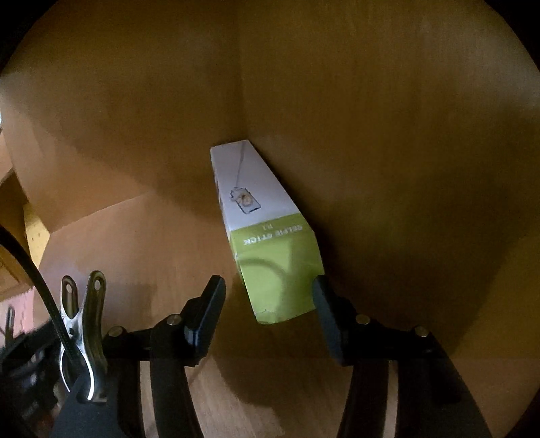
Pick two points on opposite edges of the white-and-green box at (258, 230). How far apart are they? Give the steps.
True size ≈ 5.3 cm
Opposite edges: (228, 241), (302, 215)
Size in the image = √((302 - 228)² + (241 - 215)²) = 78 px
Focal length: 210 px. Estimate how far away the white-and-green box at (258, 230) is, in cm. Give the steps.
Depth = focal length · true size / size in the image = 210 · 5.3 / 78 = 14.3 cm
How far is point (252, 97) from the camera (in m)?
0.209
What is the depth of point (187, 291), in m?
0.151
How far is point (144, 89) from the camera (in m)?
0.182
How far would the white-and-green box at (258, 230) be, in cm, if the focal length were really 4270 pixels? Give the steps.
Depth = focal length · true size / size in the image = 4270 · 5.3 / 78 = 290.1 cm
